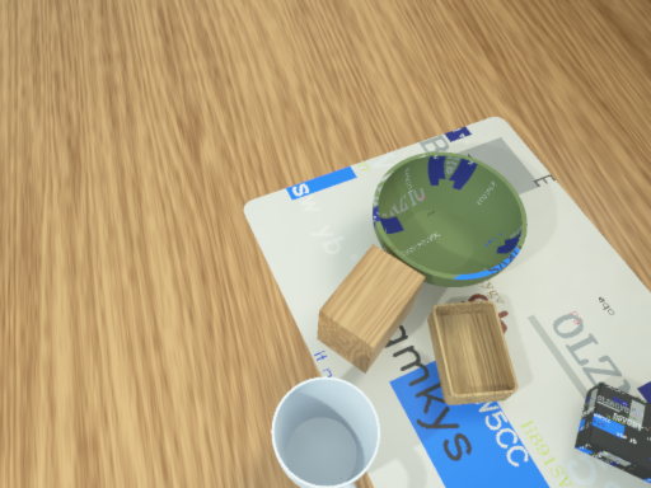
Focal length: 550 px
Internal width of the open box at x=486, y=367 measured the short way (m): 0.051
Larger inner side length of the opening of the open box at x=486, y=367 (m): 0.076
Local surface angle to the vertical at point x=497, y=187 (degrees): 9
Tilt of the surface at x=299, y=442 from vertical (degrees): 90
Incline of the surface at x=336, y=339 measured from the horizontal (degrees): 90
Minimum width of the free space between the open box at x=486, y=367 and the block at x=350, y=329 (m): 0.016
